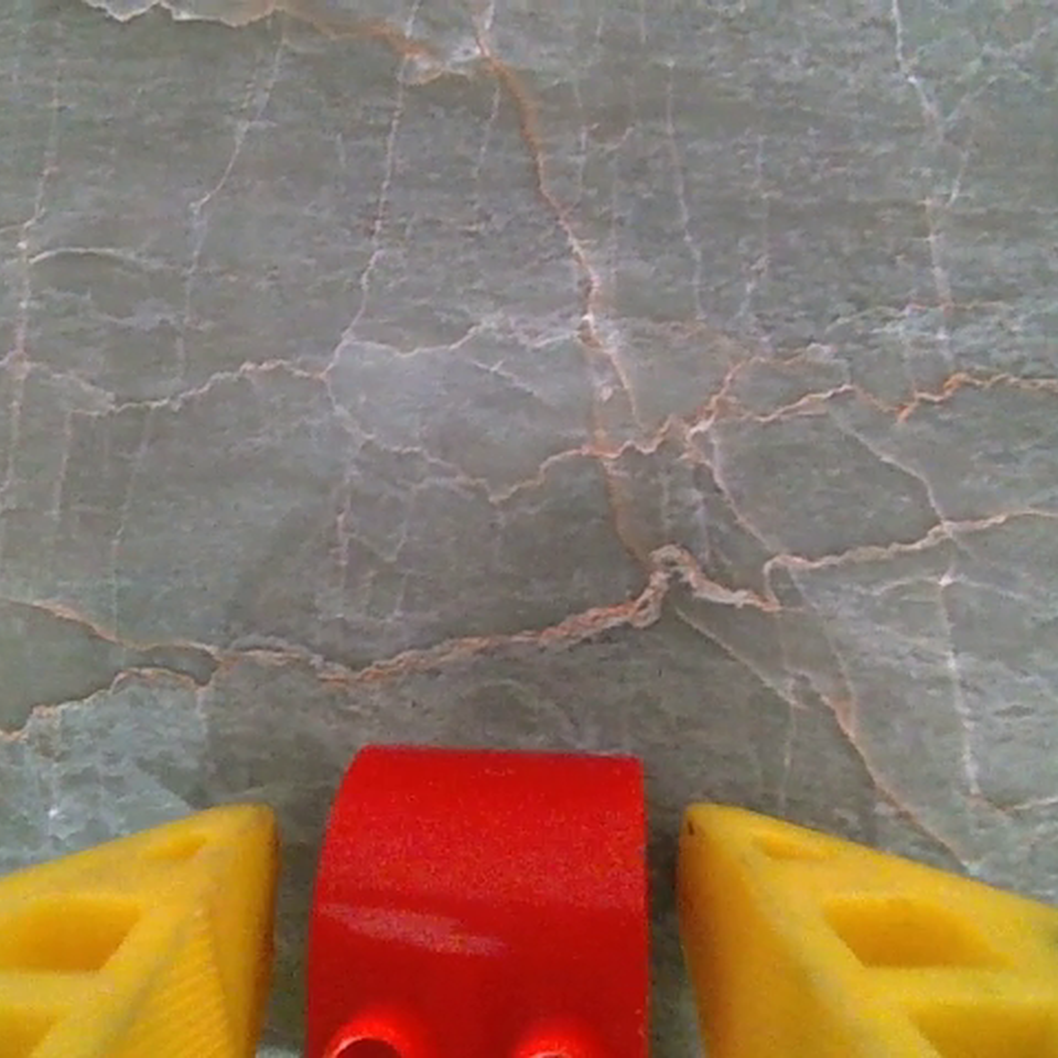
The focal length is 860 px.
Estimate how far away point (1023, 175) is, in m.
0.09
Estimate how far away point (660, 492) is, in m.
0.10
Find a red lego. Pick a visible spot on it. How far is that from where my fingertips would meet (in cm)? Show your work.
Where the fingertips would meet: pixel (479, 845), depth ≈ 9.3 cm
Red lego: pixel (479, 915), depth ≈ 8.0 cm
Ahead = object depth - fingertip depth = 8.0 - 9.3 = -1.3 cm
Right of the fingertips ≈ 0.0 cm
Down from the fingertips ≈ 0.2 cm
Distance = √(ahead² + right² + down²) = √((-1.3)² + 0.0² + 0.2²) = 1.3 cm
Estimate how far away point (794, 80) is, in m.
0.10
